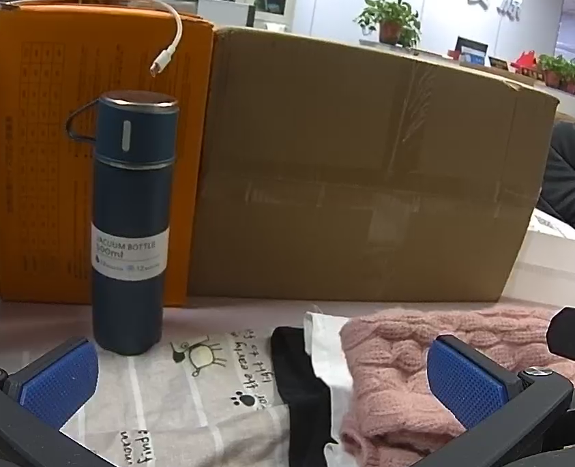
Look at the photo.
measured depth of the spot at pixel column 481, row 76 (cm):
51.6
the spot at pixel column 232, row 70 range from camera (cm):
45.3
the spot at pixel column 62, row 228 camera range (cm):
45.1
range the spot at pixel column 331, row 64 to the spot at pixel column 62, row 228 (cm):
30.3
